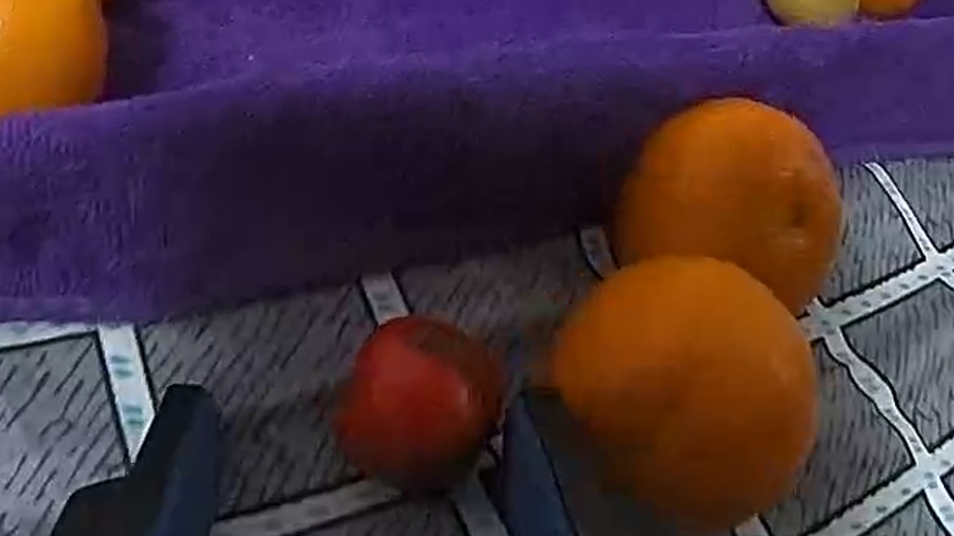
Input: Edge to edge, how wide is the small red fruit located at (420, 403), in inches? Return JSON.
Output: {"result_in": 0.8}
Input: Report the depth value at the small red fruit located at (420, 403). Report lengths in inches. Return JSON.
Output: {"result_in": 4.5}
